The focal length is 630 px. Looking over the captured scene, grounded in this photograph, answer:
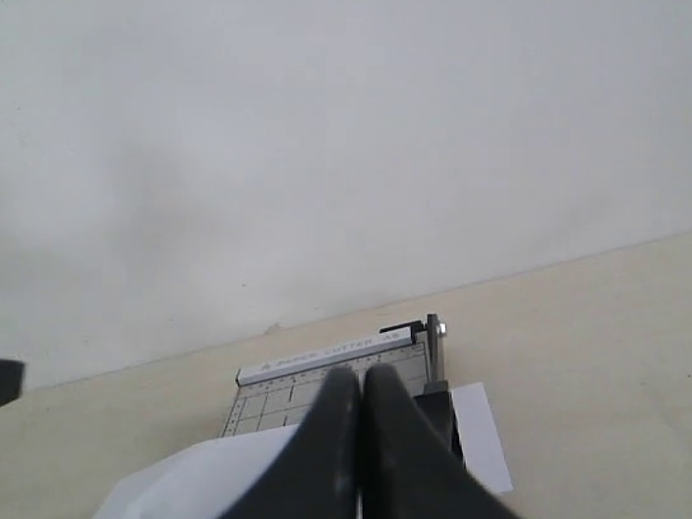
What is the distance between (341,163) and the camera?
0.636 m

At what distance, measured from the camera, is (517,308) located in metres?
0.613

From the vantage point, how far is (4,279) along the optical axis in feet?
2.407

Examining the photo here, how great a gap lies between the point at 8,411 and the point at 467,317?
22.22 inches

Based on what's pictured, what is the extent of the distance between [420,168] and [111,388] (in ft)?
1.433

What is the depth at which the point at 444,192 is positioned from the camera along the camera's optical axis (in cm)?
64.0

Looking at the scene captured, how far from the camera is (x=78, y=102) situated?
632 mm

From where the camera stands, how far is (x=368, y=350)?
0.551 meters

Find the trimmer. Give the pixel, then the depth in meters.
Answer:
(290, 403), 0.525 meters

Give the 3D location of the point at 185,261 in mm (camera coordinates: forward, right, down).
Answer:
(704, -179, 2)

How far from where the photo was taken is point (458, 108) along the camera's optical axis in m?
0.600

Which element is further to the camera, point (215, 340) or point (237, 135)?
point (215, 340)

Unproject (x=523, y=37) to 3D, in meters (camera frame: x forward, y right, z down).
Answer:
(0.565, 0.162, -0.203)

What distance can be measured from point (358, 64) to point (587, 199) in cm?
26.7

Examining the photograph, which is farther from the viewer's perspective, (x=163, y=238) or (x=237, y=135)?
(x=163, y=238)

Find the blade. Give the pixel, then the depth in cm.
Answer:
(435, 403), 45.2 cm

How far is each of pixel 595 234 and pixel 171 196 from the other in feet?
1.468

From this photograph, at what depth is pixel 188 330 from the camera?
745 mm

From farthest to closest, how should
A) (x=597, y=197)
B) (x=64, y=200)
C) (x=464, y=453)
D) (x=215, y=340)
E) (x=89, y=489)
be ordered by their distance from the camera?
(x=215, y=340) > (x=64, y=200) > (x=597, y=197) > (x=89, y=489) > (x=464, y=453)
